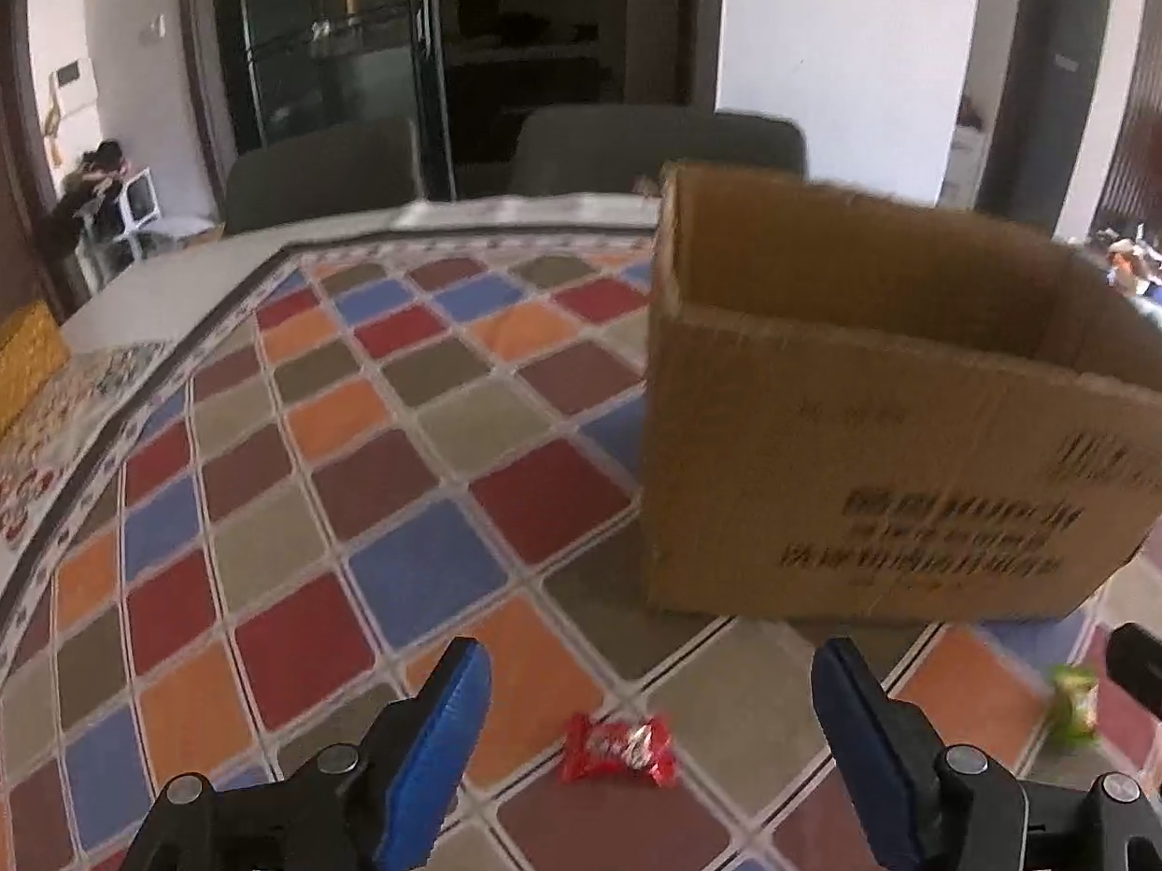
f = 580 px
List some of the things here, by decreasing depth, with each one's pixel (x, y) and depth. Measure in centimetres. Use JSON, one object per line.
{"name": "gray chair", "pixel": [363, 166], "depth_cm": 67.9}
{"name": "gray chair", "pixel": [604, 148], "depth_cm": 61.5}
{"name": "red candy packet", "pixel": [644, 749], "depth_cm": 20.3}

